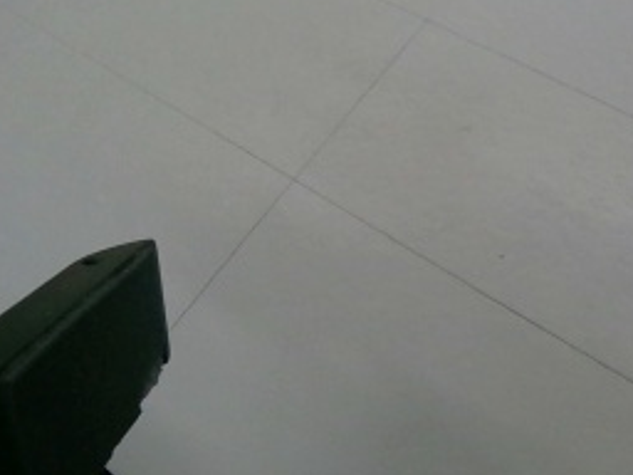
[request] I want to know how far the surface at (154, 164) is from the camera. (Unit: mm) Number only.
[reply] 212
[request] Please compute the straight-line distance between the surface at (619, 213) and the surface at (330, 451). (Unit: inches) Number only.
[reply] 5.0
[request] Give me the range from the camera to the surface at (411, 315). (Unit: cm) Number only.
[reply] 17.6
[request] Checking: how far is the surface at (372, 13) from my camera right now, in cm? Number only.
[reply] 22.9
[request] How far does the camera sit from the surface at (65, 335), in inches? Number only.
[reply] 2.7
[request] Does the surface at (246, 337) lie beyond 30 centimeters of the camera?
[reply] no
